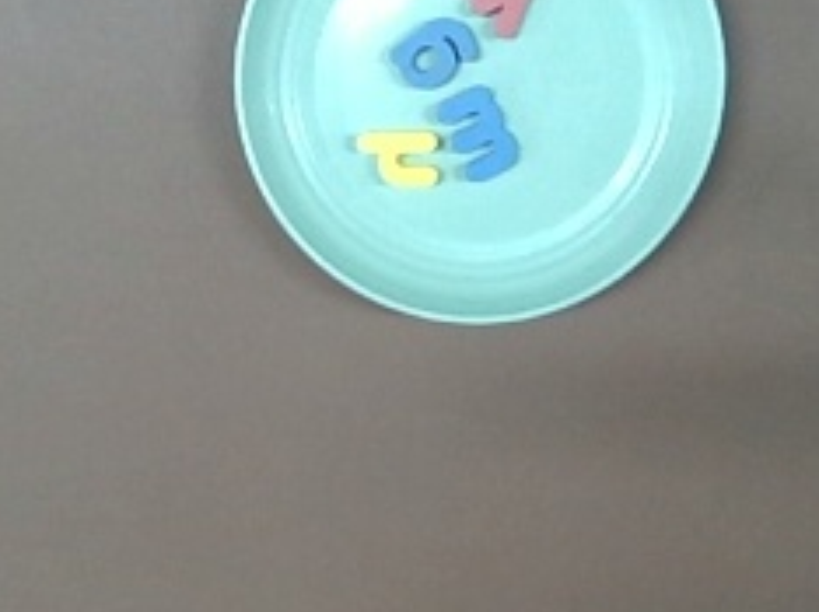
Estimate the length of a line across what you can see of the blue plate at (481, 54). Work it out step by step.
Real size ≈ 19.9 cm
Opposite edges: (236, 78), (722, 78)
Size in pixels = 722 - 236 = 486 px
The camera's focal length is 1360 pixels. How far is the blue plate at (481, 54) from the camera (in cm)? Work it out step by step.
Depth = focal length · real size / size in pixels = 1360 · 19.9 / 486 = 55.7 cm
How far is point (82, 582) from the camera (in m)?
0.635
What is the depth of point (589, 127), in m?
0.574
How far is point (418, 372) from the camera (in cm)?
60.6
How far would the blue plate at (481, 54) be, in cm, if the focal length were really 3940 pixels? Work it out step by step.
Depth = focal length · real size / size in pixels = 3940 · 19.9 / 486 = 161.3 cm
